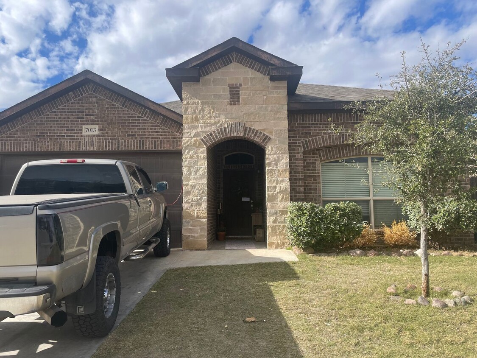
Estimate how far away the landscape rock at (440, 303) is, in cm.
422.3
